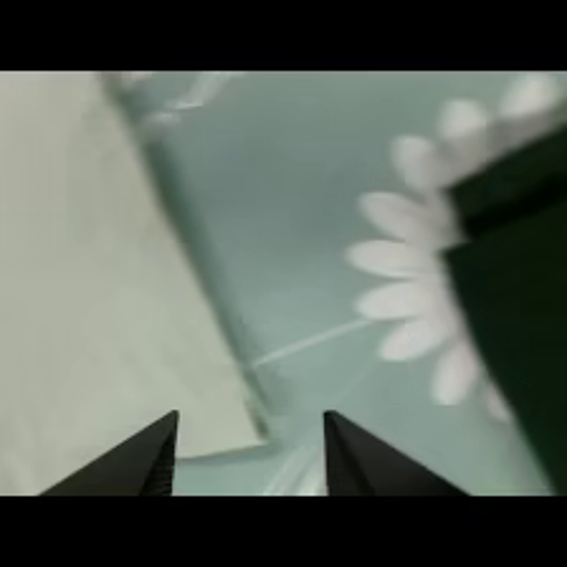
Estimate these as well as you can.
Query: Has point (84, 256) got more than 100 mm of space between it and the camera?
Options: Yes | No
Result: Yes
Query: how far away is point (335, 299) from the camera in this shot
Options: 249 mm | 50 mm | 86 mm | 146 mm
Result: 249 mm
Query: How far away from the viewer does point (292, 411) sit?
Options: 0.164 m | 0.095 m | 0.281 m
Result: 0.281 m
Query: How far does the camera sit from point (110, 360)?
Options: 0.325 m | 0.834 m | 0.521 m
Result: 0.325 m
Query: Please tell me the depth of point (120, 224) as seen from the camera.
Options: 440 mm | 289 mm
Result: 289 mm
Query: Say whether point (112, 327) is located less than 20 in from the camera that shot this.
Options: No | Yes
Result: Yes
